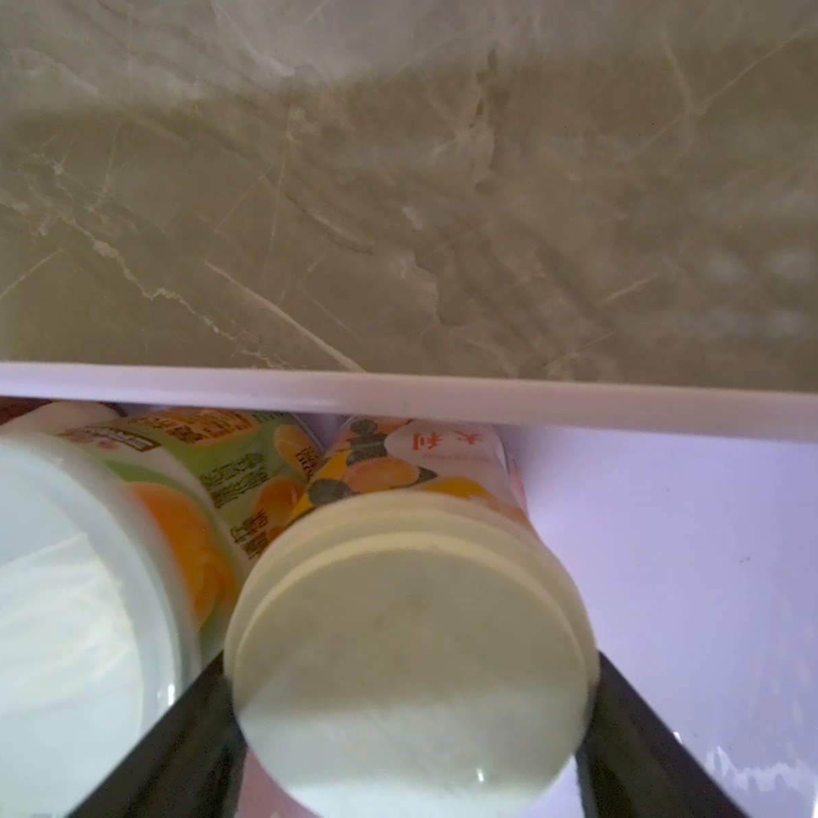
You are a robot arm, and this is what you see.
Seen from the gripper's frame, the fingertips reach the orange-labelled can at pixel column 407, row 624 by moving 0.0 in right, 1.2 in up and 0.5 in back.
